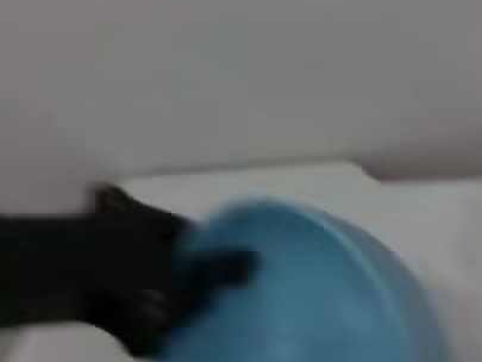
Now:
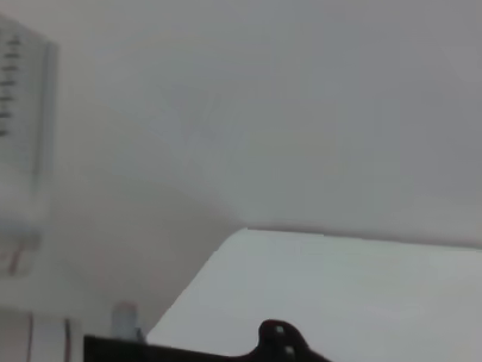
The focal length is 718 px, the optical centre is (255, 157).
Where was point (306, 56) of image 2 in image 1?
[125, 3]
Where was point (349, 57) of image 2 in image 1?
[160, 1]
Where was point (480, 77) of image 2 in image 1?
[263, 8]
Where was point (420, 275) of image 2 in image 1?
[256, 186]
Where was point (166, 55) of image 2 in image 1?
[2, 14]
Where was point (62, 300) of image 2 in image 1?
out of view
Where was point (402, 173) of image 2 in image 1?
[227, 99]
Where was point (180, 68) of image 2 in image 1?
[18, 25]
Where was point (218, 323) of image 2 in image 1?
hidden
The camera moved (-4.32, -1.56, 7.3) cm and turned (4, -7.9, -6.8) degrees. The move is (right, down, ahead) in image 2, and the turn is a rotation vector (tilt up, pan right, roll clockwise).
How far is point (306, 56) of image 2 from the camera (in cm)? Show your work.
Match in image 1: (125, 3)
Lens distortion: small
Without the rotation = (125, 3) rotated by (-4, 7.9, 6.8) degrees = (242, 48)
Shift in x = 242 - 306 = -64 px
Pixels from centre = 242 - 255 = -13 px
Depth = (focal length * move right - pixels from centre * move ahead) / shift = (718 * (-4.32) - (-13) * 7.3) / (-64) = (-3101.76 - (-94.9)) / (-64) = -3006.86 / (-64) = 47.0 cm
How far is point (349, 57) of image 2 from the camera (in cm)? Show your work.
Match in image 1: (160, 1)
Lens distortion: small
Without the rotation = (160, 1) rotated by (-4, 7.9, 6.8) degrees = (276, 50)
Shift in x = 276 - 349 = -73 px
Pixels from centre = 276 - 255 = 21 px
Depth = (focal length * move right - pixels from centre * move ahead) / shift = (718 * (-4.32) - 21 * 7.3) / (-73) = (-3101.76 - 153.3) / (-73) = -3255.06 / (-73) = 44.6 cm
